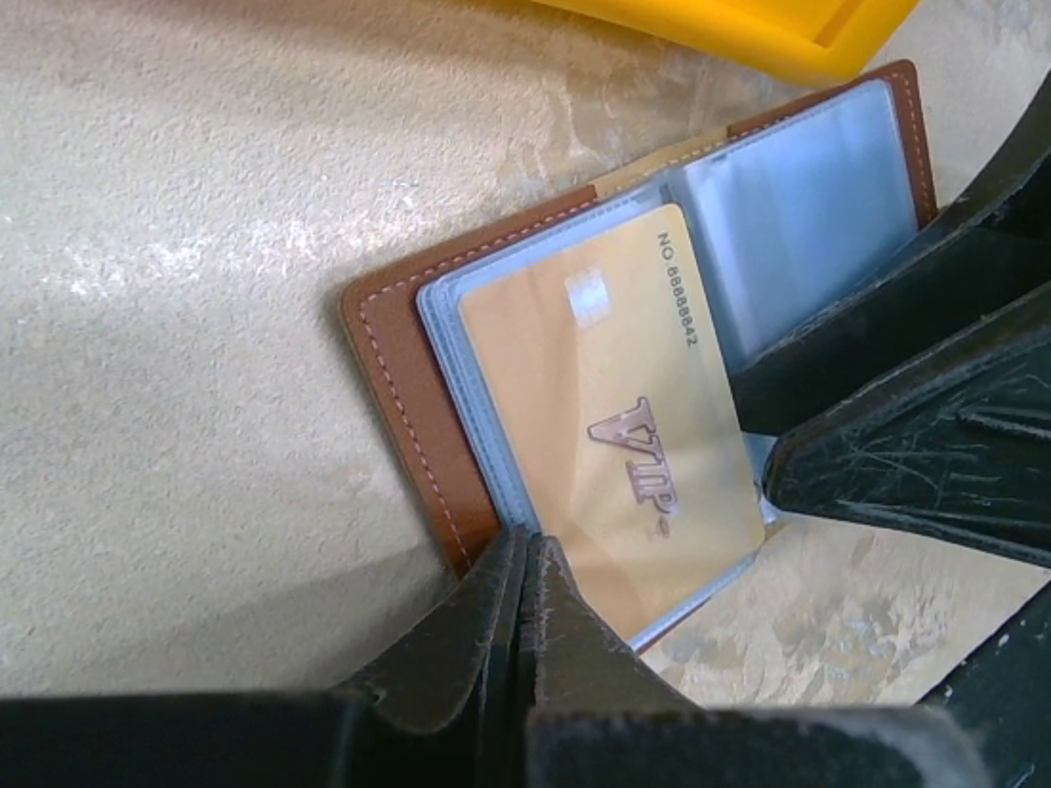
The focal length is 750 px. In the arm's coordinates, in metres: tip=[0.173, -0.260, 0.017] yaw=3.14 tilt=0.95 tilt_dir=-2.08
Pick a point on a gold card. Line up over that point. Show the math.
Gold card: at (596, 340)
Where the gripper would land: (508, 544)
Gap right in the image ≈ 0.011 m
Gap up in the image ≈ 0.042 m
Image right, in the arm's axes = (cos(yaw), sin(yaw)) = (cos(3.14), sin(3.14)) = (-1.000, 0.002)
Image up, in the arm's axes = (-sin(yaw), cos(yaw)) = (-0.002, -1.000)
Move = gap right * image right + gap up * image up = 0.011 * (-1.000, 0.002) + 0.042 * (-0.002, -1.000) = (-0.011, -0.042) m
Goal = tip + move = (0.173, -0.260) + (-0.011, -0.042) = (0.162, -0.302) m
Distance to move = sqrt((-0.011)^2 + (-0.042)^2) = 0.043 m
Lined up before moving (within 0.02 m)? 0.043 >= 0.02, so no
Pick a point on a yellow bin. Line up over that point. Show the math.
Yellow bin: at (803, 21)
Where the gripper would land: (508, 544)
Gap right in the image ≈ 0.045 m
Gap up in the image ≈ 0.104 m
Image right, in the arm's axes = (cos(yaw), sin(yaw)) = (cos(3.14), sin(3.14)) = (-1.000, 0.002)
Image up, in the arm's axes = (-sin(yaw), cos(yaw)) = (-0.002, -1.000)
Move = gap right * image right + gap up * image up = 0.045 * (-1.000, 0.002) + 0.104 * (-0.002, -1.000) = (-0.045, -0.104) m
Goal = tip + move = (0.173, -0.260) + (-0.045, -0.104) = (0.128, -0.364) m
Distance to move = sqrt((-0.045)^2 + (-0.104)^2) = 0.113 m
Lined up before moving (within 0.02 m)? 0.113 >= 0.02, so no
